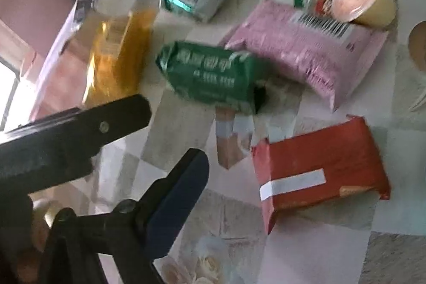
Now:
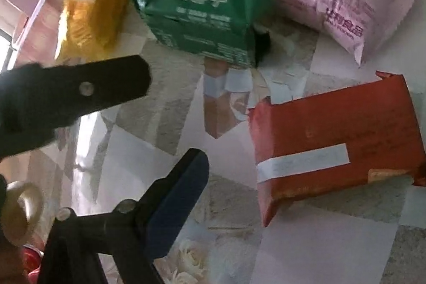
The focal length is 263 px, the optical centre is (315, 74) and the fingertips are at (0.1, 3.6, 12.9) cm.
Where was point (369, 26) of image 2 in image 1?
[338, 81]
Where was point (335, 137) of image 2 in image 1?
[314, 164]
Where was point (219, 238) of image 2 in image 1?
[231, 247]
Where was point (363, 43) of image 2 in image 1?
[334, 94]
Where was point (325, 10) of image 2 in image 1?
[305, 70]
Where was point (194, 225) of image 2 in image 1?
[210, 237]
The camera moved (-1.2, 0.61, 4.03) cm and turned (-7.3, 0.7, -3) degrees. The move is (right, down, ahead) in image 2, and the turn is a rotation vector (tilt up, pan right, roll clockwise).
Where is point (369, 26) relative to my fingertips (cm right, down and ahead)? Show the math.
Same point in image 1: (338, 81)
Lens distortion: small
With the camera's turn undone = (338, 81) rotated by (7.3, -0.7, 3) degrees = (335, 49)
Disparity in x = 335 − 369 = -34 px
Pixels from centre = 335 − 315 = 20 px
Depth = (focal length × move right − pixels from centre × move ahead) / disparity = (263 × (-1.2) − 20 × 4.03) / (-34) = (-315.6 − 80.6) / (-34) = -396.2 / (-34) = 11.7 cm
Right of the camera = (x − centre x) × depth / focal length = (369 − 315) × 11.7 / 263 = 2.4 cm
Down from the camera = (y − centre y) × depth / focal length = (26 − 74) × 11.7 / 263 = -2.1 cm
From the fingertips = (right, down, depth) − fingertips = (2.4, -2.1, 11.7) − (0.1, 3.6, 12.9) = (2.3, -5.7, -1.2) cm
Would closing now pinch that exact spot? no
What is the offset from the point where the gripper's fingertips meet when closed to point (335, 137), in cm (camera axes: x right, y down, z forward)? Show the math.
Same point in image 1: (314, 164)
Lens distortion: small
With the camera's turn undone = (314, 164) rotated by (7.3, -0.7, 3) degrees = (307, 128)
Disparity in x = 307 − 335 = -28 px
Pixels from centre = 307 − 315 = -8 px
Depth = (focal length × move right − pixels from centre × move ahead) / disparity = (263 × (-1.2) − (-8) × 4.03) / (-28) = (-315.6 − (-32.24)) / (-28) = -283.36 / (-28) = 10.1 cm
Right of the camera = (x − centre x) × depth / focal length = (335 − 315) × 10.1 / 263 = 0.8 cm
Down from the camera = (y − centre y) × depth / focal length = (137 − 74) × 10.1 / 263 = 2.4 cm
From the fingertips = (right, down, depth) − fingertips = (0.8, 2.4, 10.1) − (0.1, 3.6, 12.9) = (0.7, -1.2, -2.8) cm
Would closing now pinch that exact spot? no
